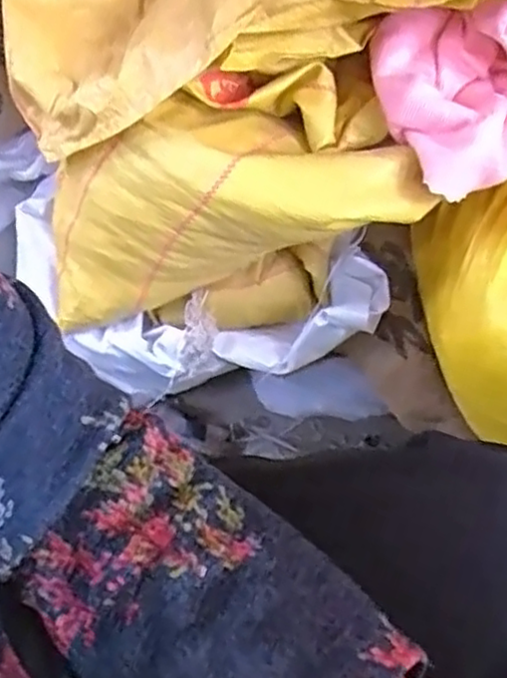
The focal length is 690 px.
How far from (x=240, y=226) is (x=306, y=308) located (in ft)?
0.46

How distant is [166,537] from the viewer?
0.29 meters

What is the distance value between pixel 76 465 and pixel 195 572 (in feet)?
0.23

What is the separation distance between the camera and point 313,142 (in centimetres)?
47.8

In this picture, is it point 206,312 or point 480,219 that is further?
point 206,312

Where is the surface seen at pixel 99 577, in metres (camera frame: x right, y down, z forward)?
(-0.063, 0.096, 0.292)

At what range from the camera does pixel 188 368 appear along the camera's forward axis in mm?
572

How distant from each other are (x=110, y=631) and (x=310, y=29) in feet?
1.22

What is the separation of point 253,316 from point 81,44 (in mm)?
252

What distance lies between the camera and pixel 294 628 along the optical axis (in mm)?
263

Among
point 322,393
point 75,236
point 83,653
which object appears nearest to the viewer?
point 83,653

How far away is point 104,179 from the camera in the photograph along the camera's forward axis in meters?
0.49

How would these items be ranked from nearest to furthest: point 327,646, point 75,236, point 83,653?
point 327,646, point 83,653, point 75,236

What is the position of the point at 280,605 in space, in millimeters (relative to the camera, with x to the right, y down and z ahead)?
(10, 98, 269)

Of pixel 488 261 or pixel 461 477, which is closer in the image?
pixel 461 477

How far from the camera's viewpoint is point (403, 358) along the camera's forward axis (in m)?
0.56

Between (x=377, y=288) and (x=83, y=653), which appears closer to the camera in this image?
(x=83, y=653)

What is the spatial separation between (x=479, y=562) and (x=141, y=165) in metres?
0.32

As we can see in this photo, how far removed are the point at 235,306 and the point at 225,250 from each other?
0.09m

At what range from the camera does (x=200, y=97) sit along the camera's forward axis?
457mm

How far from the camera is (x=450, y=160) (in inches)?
17.66

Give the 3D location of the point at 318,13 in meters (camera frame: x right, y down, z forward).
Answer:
(0.042, -0.211, 0.430)

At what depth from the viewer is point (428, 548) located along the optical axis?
1.007 ft
